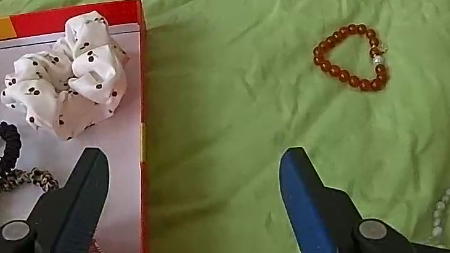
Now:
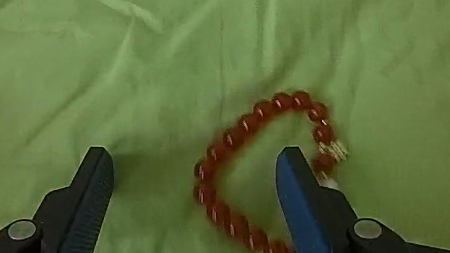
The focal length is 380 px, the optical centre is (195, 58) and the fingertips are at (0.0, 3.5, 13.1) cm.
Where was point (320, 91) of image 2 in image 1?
[371, 26]
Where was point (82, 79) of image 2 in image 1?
[257, 19]
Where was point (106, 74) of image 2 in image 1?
[268, 16]
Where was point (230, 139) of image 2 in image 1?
[329, 41]
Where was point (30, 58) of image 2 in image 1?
[228, 11]
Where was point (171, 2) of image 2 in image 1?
out of view
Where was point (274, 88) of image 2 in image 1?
[348, 22]
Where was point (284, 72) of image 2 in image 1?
[352, 17]
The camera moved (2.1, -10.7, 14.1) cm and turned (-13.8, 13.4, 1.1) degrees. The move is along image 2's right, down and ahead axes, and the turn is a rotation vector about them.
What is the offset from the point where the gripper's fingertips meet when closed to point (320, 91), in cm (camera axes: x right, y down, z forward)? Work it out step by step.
In image 1: (371, 26)
Lens distortion: significant, but it mostly cancels in the depth
Without the rotation = (371, 26) rotated by (13.8, -13.4, -1.1) degrees = (276, -67)
Disparity in y = -67 − 91 = -158 px
Pixels from centre = -67 − 58 = -125 px
Depth = (focal length × move down − pixels from centre × move ahead) ÷ disparity = (380 × (-10.7) − (-125) × 14.1) ÷ (-158) = (-4066 − (-1762.5)) ÷ (-158) = -2303.5 ÷ (-158) = 14.6 cm
Right of the camera ≈ 5.0 cm
Down from the camera ≈ 1.3 cm
From the fingertips = (right, down, depth) − fingertips = (5.0, 1.3, 14.6) − (0.0, 3.5, 13.1) = (5.0, -2.2, 1.5) cm
Would the fingertips close on that exact spot? no
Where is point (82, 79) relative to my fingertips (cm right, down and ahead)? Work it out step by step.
In image 1: (257, 19)
Lens distortion: small
Without the rotation = (257, 19) rotated by (13.8, -13.4, -1.1) degrees = (166, -78)
Disparity in y = -78 − 79 = -157 px
Pixels from centre = -78 − 58 = -136 px
Depth = (focal length × move down − pixels from centre × move ahead) ÷ disparity = (380 × (-10.7) − (-136) × 14.1) ÷ (-157) = (-4066 − (-1917.6)) ÷ (-157) = -2148.4 ÷ (-157) = 13.7 cm
Right of the camera = (x − centre x) × depth ÷ focal length = (82 − 195) × 13.7 ÷ 380 = -4.1 cm
Down from the camera = (y − centre y) × depth ÷ focal length = (79 − 58) × 13.7 ÷ 380 = 0.8 cm
From the fingertips = (right, down, depth) − fingertips = (-4.1, 0.8, 13.7) − (0.0, 3.5, 13.1) = (-4.1, -2.7, 0.6) cm
Would the fingertips close on that exact spot? no
